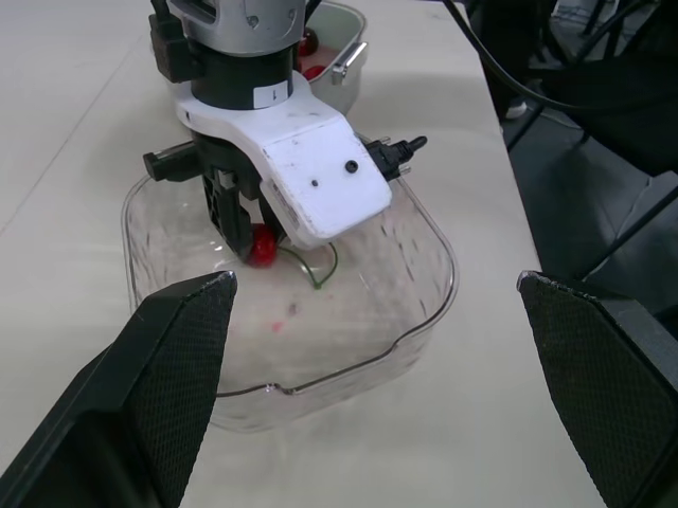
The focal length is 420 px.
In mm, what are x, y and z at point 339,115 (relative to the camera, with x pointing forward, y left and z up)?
(192, 0, 63)

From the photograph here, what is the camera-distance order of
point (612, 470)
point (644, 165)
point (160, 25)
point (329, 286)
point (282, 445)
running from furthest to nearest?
1. point (644, 165)
2. point (329, 286)
3. point (282, 445)
4. point (160, 25)
5. point (612, 470)

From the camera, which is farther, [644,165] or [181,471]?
[644,165]

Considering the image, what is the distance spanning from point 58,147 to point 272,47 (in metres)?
0.283

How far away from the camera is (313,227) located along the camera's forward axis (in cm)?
16.6

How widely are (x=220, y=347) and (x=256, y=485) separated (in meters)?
0.154

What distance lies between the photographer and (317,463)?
215mm

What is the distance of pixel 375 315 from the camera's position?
0.879 feet

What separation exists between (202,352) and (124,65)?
1.539 feet

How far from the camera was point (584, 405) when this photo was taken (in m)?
0.075

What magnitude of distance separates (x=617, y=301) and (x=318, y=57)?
0.383 meters

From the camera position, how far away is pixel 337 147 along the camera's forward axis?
0.184m

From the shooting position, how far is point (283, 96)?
19.5 cm

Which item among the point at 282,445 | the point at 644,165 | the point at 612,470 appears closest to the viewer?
the point at 612,470

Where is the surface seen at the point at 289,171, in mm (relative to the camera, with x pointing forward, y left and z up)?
(173, 21, 34)

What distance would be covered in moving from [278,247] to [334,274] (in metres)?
0.043

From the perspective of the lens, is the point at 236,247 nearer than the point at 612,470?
No

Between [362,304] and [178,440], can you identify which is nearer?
[178,440]

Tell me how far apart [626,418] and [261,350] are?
0.687 feet

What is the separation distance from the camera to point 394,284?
0.283 meters

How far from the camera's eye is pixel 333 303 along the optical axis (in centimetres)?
27.2

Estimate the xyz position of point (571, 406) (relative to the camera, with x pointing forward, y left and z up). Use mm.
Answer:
(79, -44, -29)

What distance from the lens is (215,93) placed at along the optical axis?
0.187 meters
